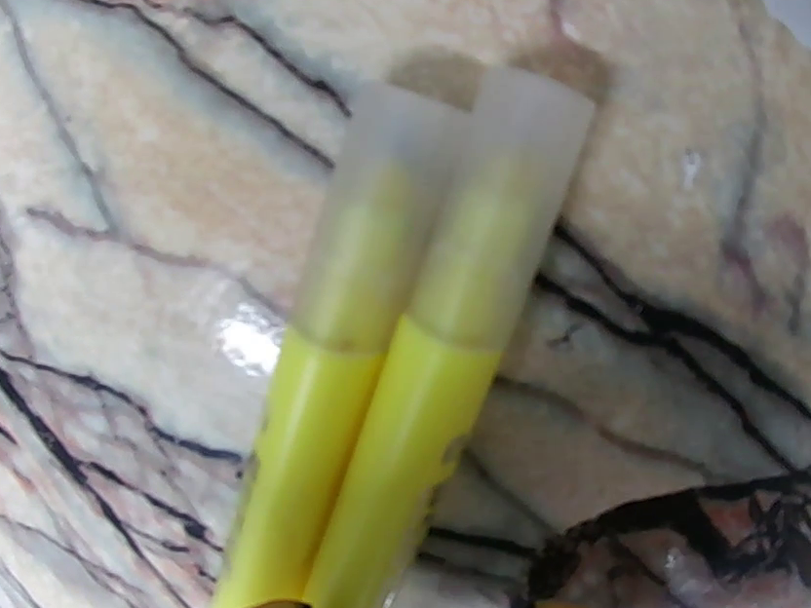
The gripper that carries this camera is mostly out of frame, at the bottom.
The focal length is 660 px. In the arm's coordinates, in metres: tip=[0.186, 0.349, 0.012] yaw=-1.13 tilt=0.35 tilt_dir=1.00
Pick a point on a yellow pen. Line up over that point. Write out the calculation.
Yellow pen: at (529, 124)
Going straight down, the gripper lands at: (451, 535)
Error right in the picture ≈ 0.010 m
Error up in the picture ≈ 0.066 m
Picture right, in the arm's axes = (cos(yaw), sin(yaw)) = (cos(-1.13), sin(-1.13)) = (0.427, -0.904)
Picture up, in the arm's axes = (-sin(yaw), cos(yaw)) = (0.904, 0.427)
Move = error right × picture right + error up × picture up = 0.010 × (0.427, -0.904) + 0.066 × (0.904, 0.427) = (0.064, 0.019) m
Goal = tip + move = (0.186, 0.349) + (0.064, 0.019) = (0.250, 0.368) m
Length of the move = √(0.064² + 0.019²) = 0.067 m
Already lined up (within 0.02 m)? 0.067 ≥ 0.02, so no
